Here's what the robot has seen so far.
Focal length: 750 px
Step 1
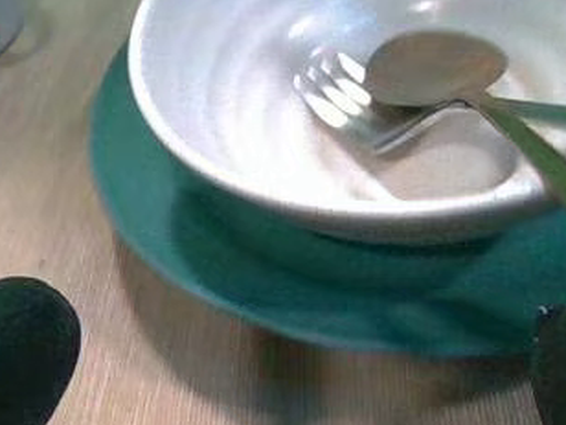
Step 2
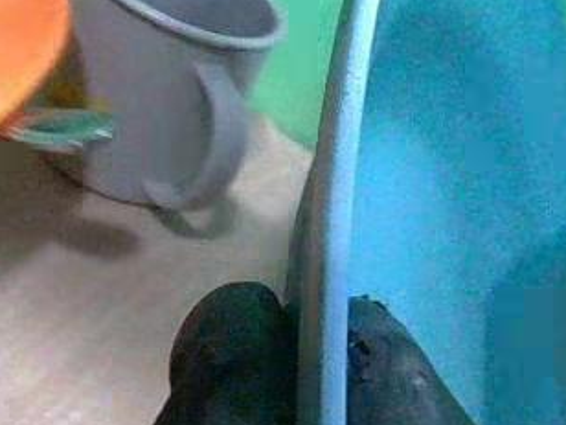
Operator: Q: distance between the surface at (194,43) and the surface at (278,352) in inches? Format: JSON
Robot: {"value_in": 7.4}
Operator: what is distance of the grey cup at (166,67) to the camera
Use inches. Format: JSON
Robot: {"value_in": 9.9}
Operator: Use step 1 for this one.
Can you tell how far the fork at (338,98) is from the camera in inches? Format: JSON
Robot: {"value_in": 10.3}
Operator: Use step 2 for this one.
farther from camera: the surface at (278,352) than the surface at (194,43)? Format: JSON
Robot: {"value": false}
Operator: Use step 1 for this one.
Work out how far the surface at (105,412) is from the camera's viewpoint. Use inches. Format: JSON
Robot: {"value_in": 8.4}
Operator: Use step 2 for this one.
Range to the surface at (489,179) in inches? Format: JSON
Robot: {"value_in": 7.9}
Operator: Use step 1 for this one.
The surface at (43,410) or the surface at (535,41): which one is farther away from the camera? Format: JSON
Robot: {"value": "surface at (535,41)"}
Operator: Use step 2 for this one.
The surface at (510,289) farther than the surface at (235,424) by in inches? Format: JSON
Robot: {"value_in": 5.9}
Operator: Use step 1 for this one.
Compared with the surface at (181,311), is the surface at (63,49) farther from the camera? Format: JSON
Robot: {"value": true}
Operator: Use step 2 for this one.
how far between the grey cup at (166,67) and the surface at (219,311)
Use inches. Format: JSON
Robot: {"value_in": 7.2}
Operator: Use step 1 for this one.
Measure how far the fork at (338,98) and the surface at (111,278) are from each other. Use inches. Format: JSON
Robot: {"value_in": 3.9}
